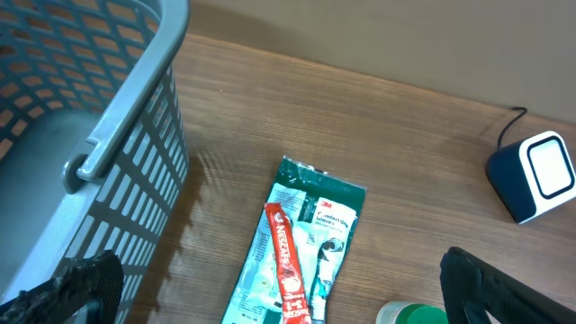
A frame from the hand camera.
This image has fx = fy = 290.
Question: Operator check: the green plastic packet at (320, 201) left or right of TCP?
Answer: Right

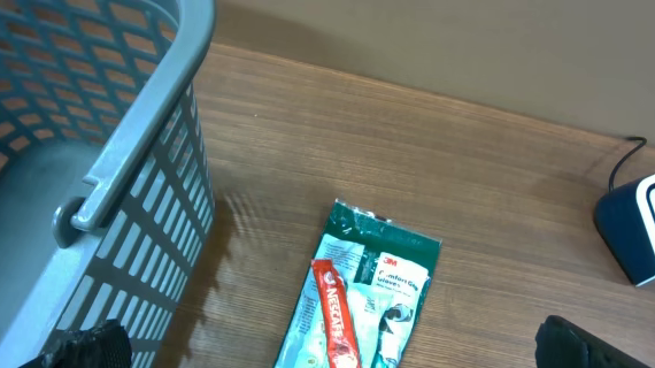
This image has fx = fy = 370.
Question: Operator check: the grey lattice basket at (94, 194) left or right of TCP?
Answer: Left

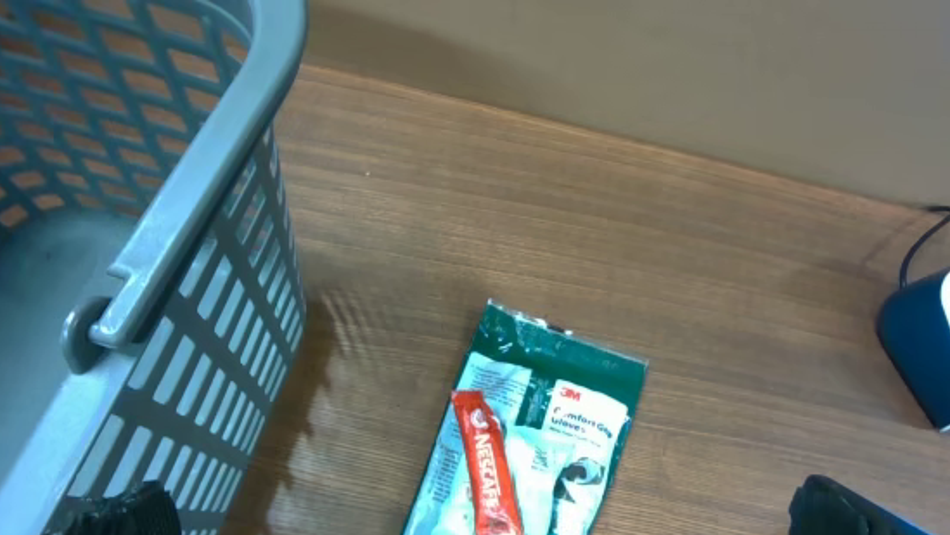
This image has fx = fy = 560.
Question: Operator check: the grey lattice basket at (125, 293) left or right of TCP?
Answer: Left

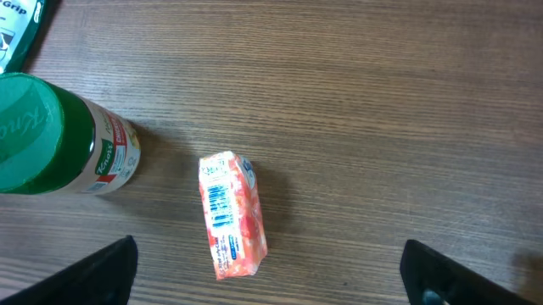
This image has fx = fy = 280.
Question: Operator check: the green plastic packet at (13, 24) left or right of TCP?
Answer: Left

